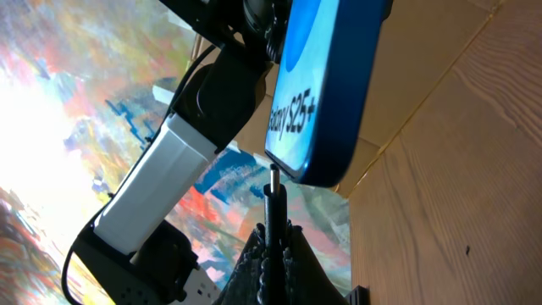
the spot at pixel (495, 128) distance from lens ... 42.2 centimetres
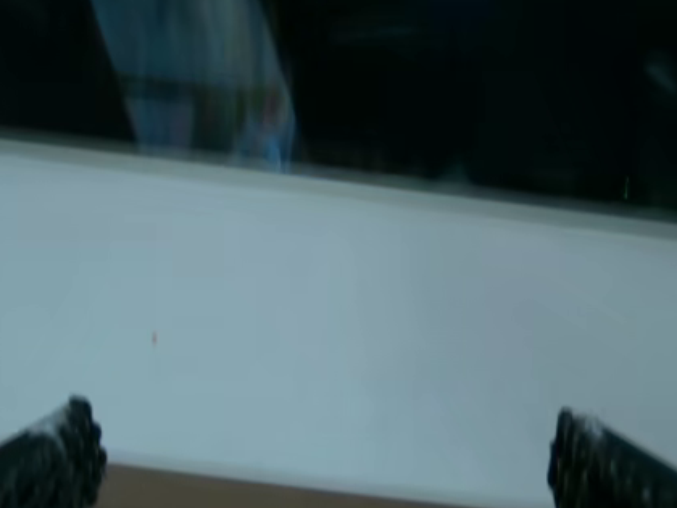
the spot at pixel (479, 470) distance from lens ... 64.5 centimetres
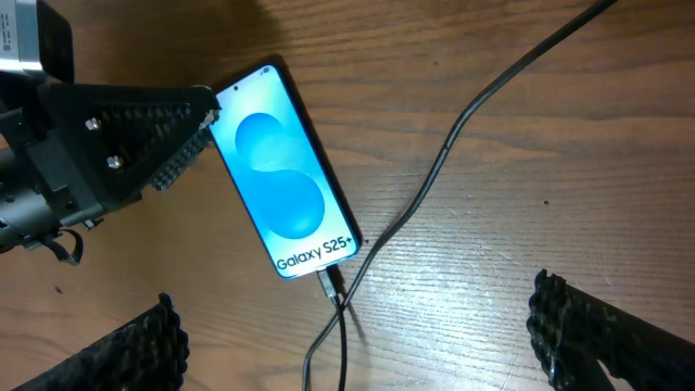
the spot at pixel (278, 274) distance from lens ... 29.4 centimetres
